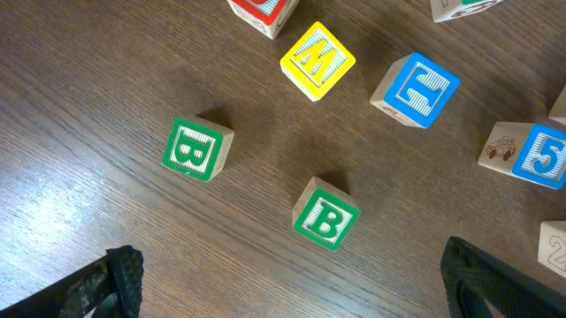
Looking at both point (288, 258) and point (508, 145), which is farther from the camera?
point (288, 258)

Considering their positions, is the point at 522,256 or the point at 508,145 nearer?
the point at 508,145

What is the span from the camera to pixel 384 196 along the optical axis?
0.195 metres

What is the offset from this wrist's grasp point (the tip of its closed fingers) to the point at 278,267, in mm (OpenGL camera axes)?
(-3, -44, -112)

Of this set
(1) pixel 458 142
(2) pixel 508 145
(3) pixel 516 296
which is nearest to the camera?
(3) pixel 516 296

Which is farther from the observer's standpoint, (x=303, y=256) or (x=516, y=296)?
(x=303, y=256)

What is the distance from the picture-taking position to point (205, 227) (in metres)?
0.205

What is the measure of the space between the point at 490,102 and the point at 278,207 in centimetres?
15.4

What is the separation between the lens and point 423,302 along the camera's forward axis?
0.207 metres

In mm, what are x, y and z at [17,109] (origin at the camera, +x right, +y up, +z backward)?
(-184, 35, -197)

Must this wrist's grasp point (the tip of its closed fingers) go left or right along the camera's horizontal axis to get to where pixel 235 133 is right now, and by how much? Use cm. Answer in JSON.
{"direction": "left", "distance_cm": 3.1}

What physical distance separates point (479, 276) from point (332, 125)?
13.0 centimetres

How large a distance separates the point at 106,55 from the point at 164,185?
0.310 ft

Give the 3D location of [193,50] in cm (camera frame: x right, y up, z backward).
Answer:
(-5.8, 7.1, -18.6)

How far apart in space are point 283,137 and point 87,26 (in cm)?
14.7

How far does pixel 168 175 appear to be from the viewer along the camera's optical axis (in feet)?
0.656

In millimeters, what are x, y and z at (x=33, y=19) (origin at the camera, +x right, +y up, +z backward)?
(-164, 92, -187)

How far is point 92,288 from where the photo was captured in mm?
68

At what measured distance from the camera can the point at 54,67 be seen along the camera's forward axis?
0.627ft

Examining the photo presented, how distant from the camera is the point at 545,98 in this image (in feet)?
0.590

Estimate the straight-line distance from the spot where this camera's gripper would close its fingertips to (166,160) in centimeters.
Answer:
10.3

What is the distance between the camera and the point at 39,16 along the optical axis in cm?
18.7

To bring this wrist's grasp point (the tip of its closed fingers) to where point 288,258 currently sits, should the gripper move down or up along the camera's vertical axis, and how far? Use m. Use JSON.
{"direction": "down", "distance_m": 0.037}

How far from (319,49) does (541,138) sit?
0.424ft

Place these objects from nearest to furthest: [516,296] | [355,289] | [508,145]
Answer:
[516,296] → [508,145] → [355,289]

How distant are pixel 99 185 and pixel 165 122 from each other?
0.068 metres

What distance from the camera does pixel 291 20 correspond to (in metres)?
0.180
